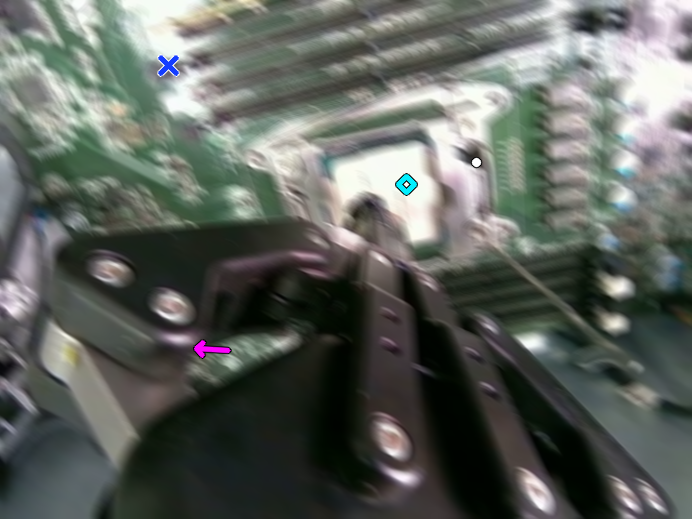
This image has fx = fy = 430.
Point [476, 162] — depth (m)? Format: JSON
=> {"estimate_m": 0.171}
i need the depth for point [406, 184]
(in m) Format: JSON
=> {"estimate_m": 0.169}
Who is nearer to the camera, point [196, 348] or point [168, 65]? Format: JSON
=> {"estimate": "point [196, 348]"}
